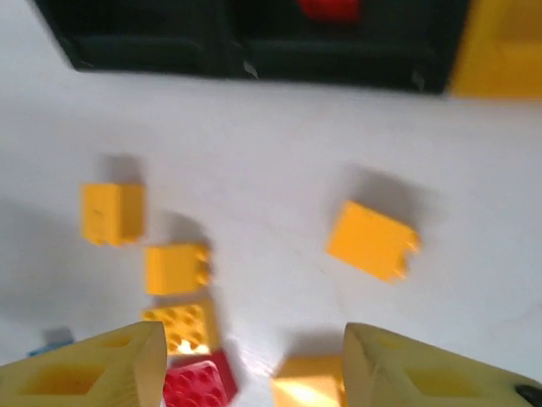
(1) Can you see whether the spot at pixel x=143, y=278 or the yellow brick located at x=309, y=394 is farther from the camera?
Solution: spot at pixel x=143, y=278
(2) For the log: distance between the yellow brick located at x=309, y=394 and the spot at pixel x=247, y=244 (millimetres)? No need to be exact. Just the number.
Solution: 98
(3) How far back from the lens is the spot at pixel x=120, y=142 (millimetres)? No need to be exact. Just the number.
Solution: 293
(4) How far off is the spot at pixel x=34, y=134 from the spot at pixel x=143, y=278 (millimetres)? No need to be exact. Just the number.
Solution: 155
(5) How far back from the lens is the spot at pixel x=424, y=304 (millimetres)? No need to be exact. Just the number.
Solution: 235
(6) Find the real distance, not the image one, between the spot at pixel x=120, y=142 and the spot at pixel x=424, y=304. Report lengths in millimetres. No need to be exact. Just the number.
Solution: 236
